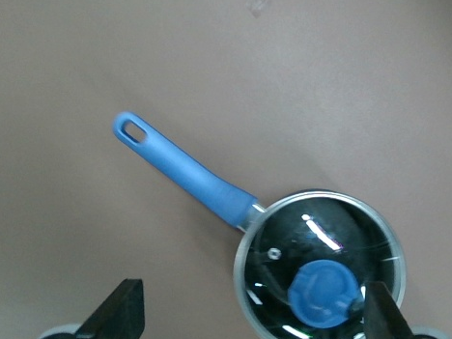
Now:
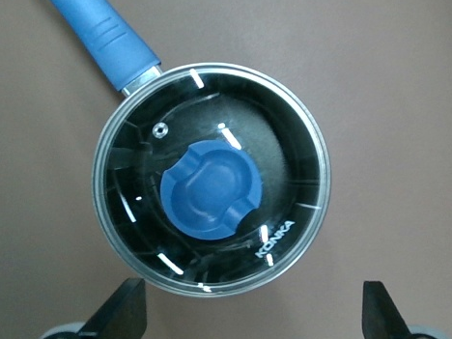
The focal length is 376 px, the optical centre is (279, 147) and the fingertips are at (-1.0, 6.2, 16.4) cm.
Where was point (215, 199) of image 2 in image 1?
[326, 297]
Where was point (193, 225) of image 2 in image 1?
[316, 319]
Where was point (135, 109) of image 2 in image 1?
[253, 243]
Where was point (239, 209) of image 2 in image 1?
[343, 300]
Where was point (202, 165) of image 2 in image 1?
[312, 278]
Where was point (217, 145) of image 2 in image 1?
[320, 263]
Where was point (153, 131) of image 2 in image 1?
[269, 255]
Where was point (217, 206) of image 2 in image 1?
[329, 301]
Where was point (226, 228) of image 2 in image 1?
[339, 317]
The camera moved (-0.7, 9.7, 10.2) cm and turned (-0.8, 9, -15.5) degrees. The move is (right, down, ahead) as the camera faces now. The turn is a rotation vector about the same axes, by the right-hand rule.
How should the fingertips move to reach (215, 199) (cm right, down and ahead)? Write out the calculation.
In image 1: (326, 297)
Lens distortion: small
Without the rotation = (326, 297) rotated by (0.8, -9, 15.5) degrees = (226, 290)
Parallax in y = 290 − 199 = 91 px
Pixels from centre = 290 − 147 = 143 px
Depth = (focal length × move down − pixels from centre × move ahead) / parallax = (376 × 9.7 − 143 × 10.2) / 91 = (3647.2 − 1458.6) / 91 = 2188.6 / 91 = 24.1 cm
Right of the camera = (x − centre x) × depth / focal length = (215 − 279) × 24.1 / 376 = -4.1 cm
Down from the camera = (y − centre y) × depth / focal length = (199 − 147) × 24.1 / 376 = 3.3 cm
From the fingertips = (right, down, depth) − fingertips = (-4.1, 3.3, 24.1) − (-1.0, 6.2, 16.4) = (-3.1, -2.9, 7.7) cm
Between the fingers? no
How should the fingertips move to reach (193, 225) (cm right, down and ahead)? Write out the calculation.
In image 1: (316, 319)
Lens distortion: small
Without the rotation = (316, 319) rotated by (0.8, -9, 15.5) degrees = (211, 310)
Parallax in y = 310 − 225 = 85 px
Pixels from centre = 310 − 147 = 163 px
Depth = (focal length × move down − pixels from centre × move ahead) / parallax = (376 × 9.7 − 163 × 10.2) / 85 = (3647.2 − 1662.6) / 85 = 1984.6 / 85 = 23.3 cm
Right of the camera = (x − centre x) × depth / focal length = (193 − 279) × 23.3 / 376 = -5.3 cm
Down from the camera = (y − centre y) × depth / focal length = (225 − 147) × 23.3 / 376 = 4.8 cm
From the fingertips = (right, down, depth) − fingertips = (-5.3, 4.8, 23.3) − (-1.0, 6.2, 16.4) = (-4.3, -1.4, 6.9) cm
Between the fingers? no
